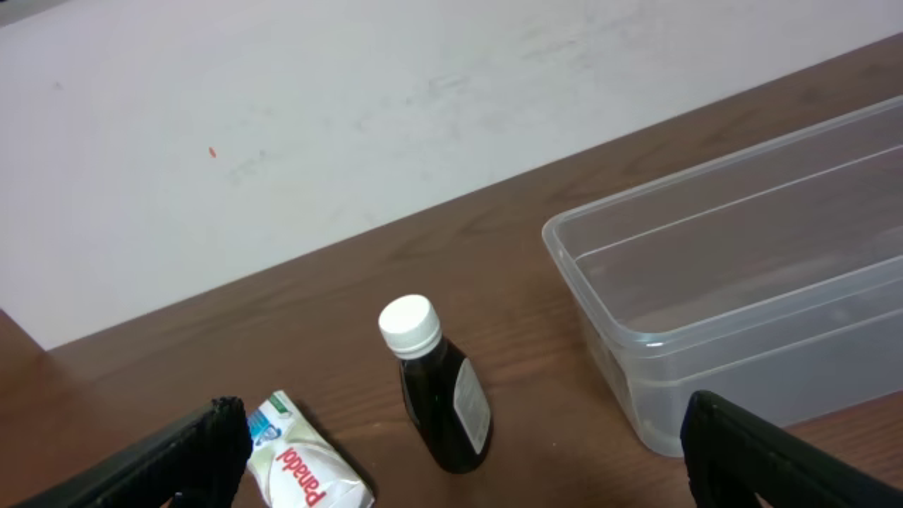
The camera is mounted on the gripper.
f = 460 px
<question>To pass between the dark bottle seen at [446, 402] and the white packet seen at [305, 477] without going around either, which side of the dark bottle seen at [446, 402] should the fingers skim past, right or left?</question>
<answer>left</answer>
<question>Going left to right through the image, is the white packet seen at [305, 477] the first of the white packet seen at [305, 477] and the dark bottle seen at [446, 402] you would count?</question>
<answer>yes</answer>
